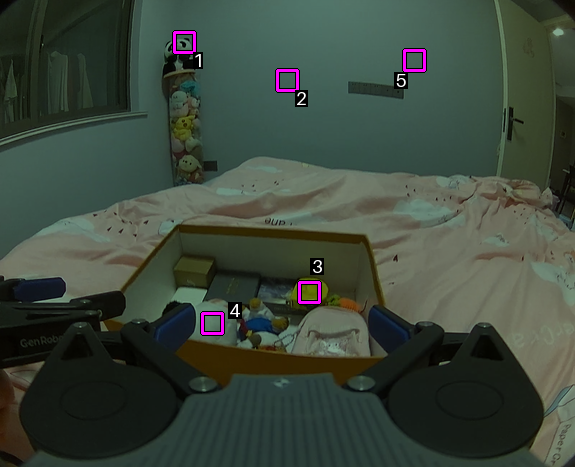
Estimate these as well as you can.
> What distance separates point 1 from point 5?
Approx. 68.5 in
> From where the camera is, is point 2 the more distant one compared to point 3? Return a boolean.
True
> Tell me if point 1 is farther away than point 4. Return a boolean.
True
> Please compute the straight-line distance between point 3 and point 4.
Approx. 5.8 in
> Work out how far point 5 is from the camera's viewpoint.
Approx. 56.2 in
